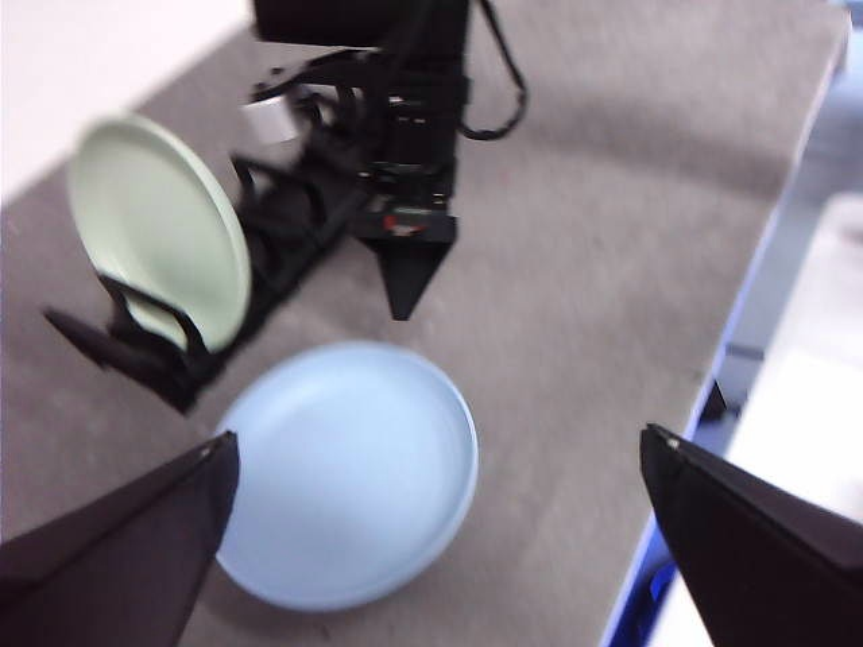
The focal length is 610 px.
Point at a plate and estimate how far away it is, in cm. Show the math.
Location: (355, 432)
Endpoints: (347, 344), (347, 605)
Apparent size = 605 - 344 = 261 px
True size: about 19.6 cm
Depth = focal length * true size / apparent size = 610 * 19.6 / 261 = 45.8 cm
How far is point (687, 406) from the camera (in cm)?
45.2
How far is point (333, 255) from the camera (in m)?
0.59
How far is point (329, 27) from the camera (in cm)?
33.9
